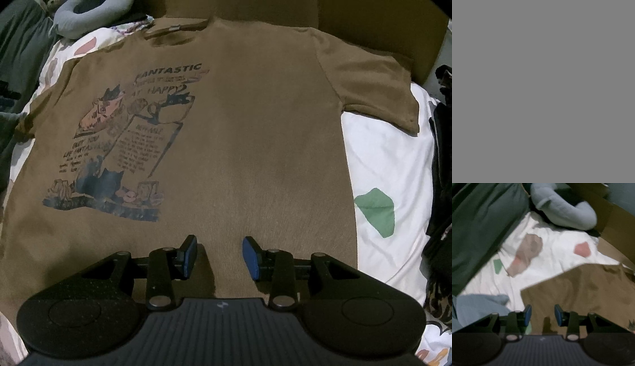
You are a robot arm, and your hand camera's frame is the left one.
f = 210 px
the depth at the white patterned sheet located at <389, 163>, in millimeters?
Depth: 175 mm.
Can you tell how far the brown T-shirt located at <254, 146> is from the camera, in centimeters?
The depth is 20.3 cm.
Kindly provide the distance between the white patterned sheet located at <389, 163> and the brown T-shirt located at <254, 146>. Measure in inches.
I'd say 6.0 in.
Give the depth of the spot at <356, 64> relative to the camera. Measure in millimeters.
231 mm, roughly.
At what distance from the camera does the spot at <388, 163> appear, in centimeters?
17.5 cm from the camera.
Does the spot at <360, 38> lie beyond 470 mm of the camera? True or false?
False
